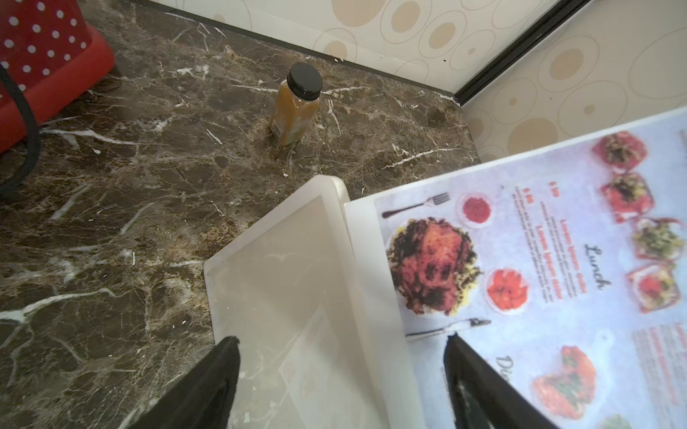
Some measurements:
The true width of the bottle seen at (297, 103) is 0.053 meters.
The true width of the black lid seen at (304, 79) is 0.041 meters.
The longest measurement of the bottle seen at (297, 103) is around 0.111 meters.
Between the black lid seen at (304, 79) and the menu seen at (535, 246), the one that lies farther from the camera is the black lid.
